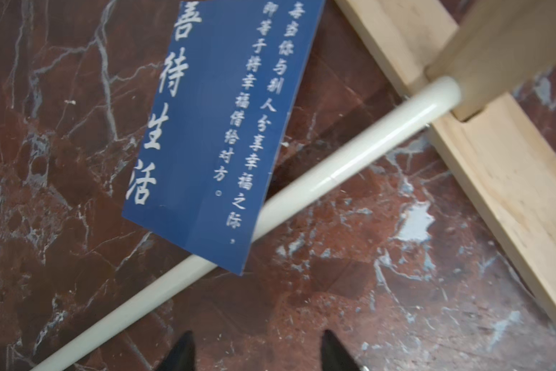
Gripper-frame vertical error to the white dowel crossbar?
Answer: up: 7.9 cm
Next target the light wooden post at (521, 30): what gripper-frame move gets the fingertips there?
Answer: right: 6.9 cm, then up: 9.8 cm, then forward: 1.3 cm
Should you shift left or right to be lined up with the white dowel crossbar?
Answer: right
